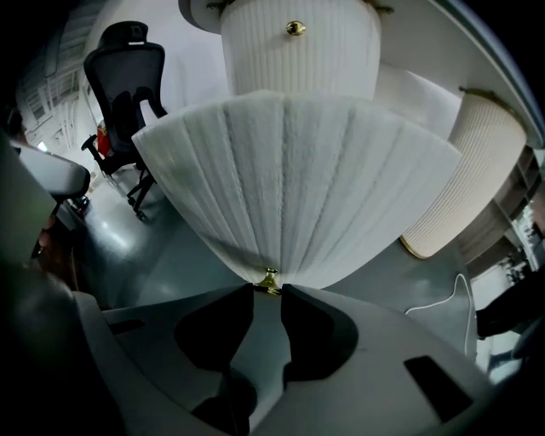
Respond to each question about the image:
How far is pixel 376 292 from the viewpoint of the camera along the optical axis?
0.324 m

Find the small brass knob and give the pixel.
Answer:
(268, 278)

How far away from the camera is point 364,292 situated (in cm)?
33.0
